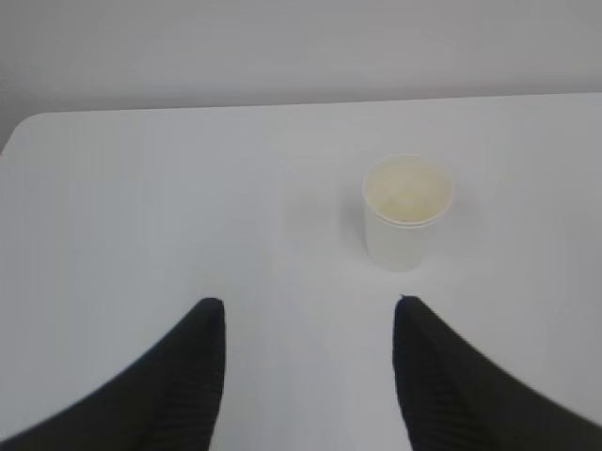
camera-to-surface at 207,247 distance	44.0 centimeters
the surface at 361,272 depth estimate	41.7 centimeters
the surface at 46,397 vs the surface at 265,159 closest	the surface at 46,397
